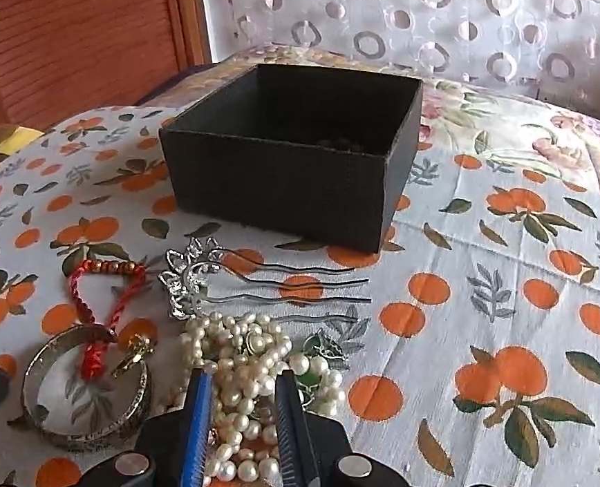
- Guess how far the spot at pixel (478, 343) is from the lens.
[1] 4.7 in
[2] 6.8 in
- [2]
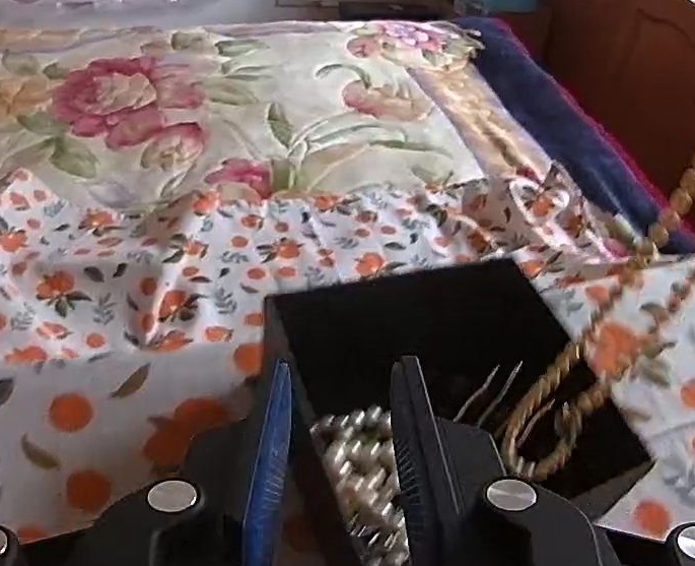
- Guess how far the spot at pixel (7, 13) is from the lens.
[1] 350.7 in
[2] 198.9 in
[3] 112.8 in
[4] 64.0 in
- [4]
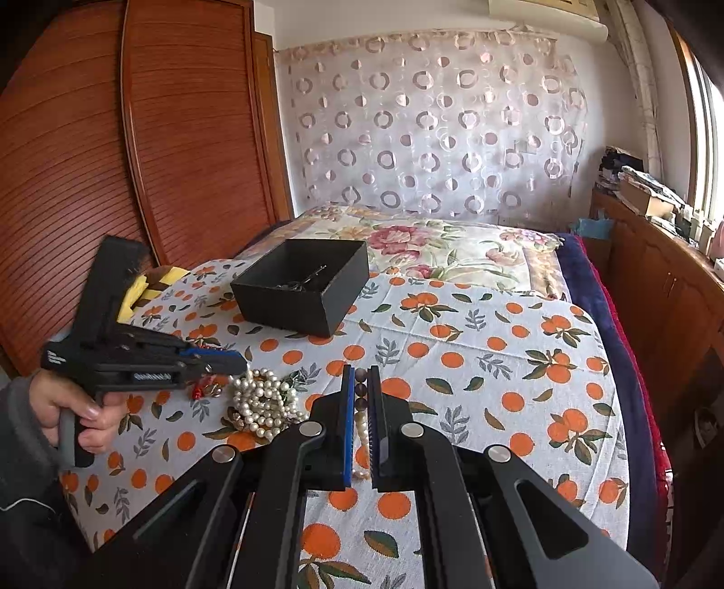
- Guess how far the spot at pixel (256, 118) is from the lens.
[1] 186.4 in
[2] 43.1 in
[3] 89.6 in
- [2]
